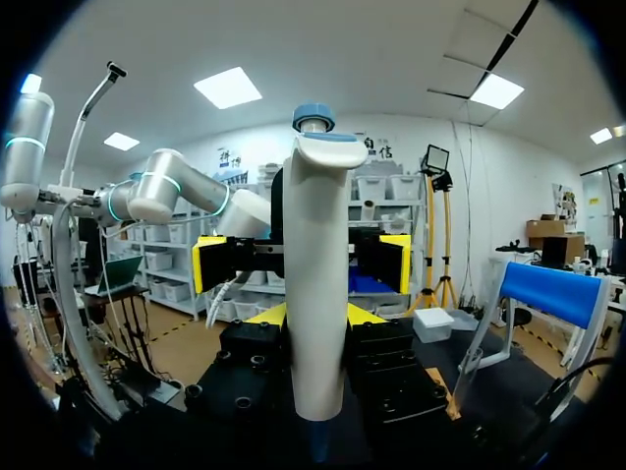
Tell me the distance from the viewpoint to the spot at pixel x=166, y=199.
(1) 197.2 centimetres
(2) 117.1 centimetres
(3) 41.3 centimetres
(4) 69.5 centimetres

3

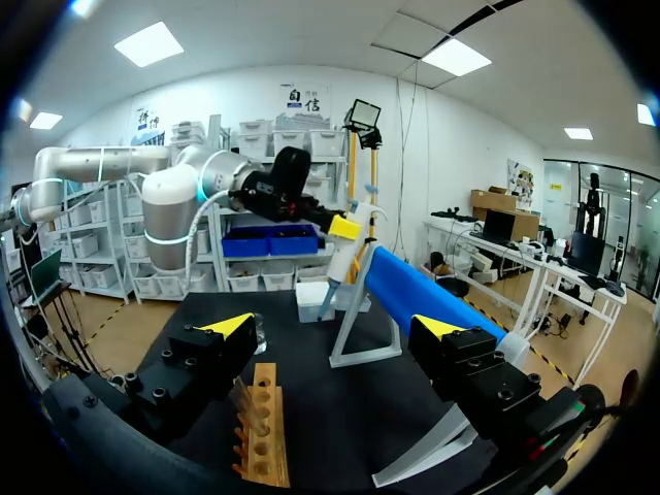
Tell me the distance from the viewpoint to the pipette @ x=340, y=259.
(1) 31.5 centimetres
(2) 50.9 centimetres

1

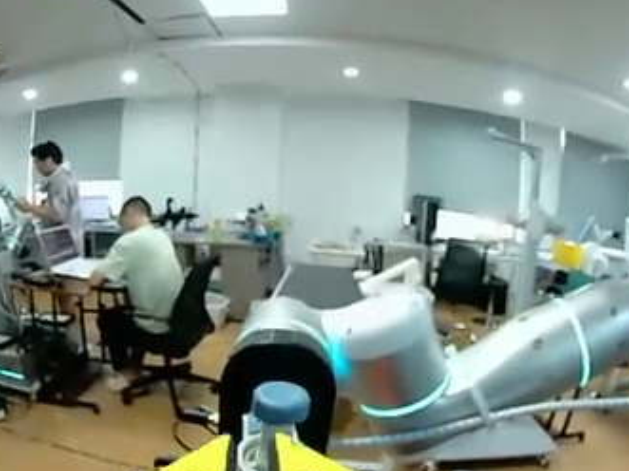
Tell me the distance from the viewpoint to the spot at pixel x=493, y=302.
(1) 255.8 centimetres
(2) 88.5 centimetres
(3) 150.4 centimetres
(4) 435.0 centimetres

4

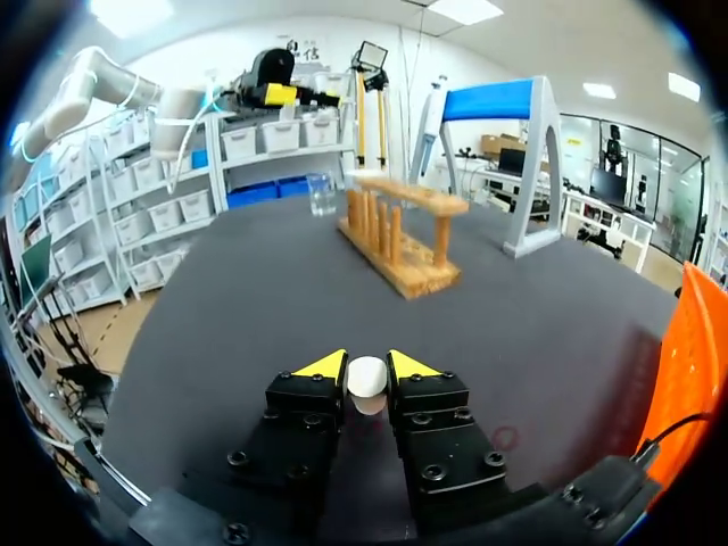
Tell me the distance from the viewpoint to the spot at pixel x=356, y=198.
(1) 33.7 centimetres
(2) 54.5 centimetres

1

